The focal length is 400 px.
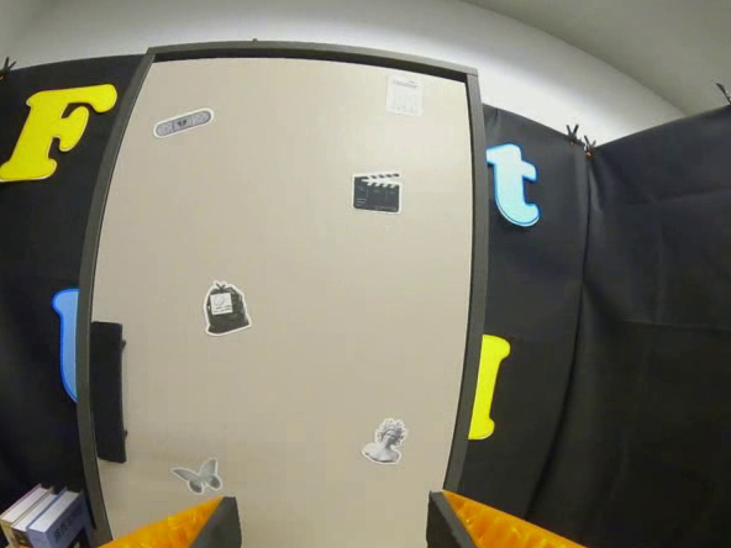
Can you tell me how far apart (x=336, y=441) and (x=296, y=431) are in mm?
39

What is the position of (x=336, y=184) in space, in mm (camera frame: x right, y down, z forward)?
(-25, -95, 366)

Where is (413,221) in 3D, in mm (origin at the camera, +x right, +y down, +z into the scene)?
(44, -57, 375)

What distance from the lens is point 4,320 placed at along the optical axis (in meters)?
0.612

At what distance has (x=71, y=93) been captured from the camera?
71.6 cm

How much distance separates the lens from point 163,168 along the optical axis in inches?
13.37

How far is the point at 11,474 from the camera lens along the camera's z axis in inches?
21.60

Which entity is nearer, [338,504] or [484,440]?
[338,504]

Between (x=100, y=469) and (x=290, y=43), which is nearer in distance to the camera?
(x=100, y=469)

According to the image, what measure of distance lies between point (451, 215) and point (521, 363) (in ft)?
2.701

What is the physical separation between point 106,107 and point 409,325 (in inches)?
35.90

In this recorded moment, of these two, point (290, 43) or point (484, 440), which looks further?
point (484, 440)

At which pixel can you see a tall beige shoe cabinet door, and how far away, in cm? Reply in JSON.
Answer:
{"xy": [290, 338], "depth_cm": 34.3}

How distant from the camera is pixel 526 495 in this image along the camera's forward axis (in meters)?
1.014

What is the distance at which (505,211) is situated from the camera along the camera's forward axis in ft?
3.516

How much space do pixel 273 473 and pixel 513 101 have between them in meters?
1.489

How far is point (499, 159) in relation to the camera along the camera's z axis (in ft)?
3.556

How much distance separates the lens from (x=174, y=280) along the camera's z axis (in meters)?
0.330
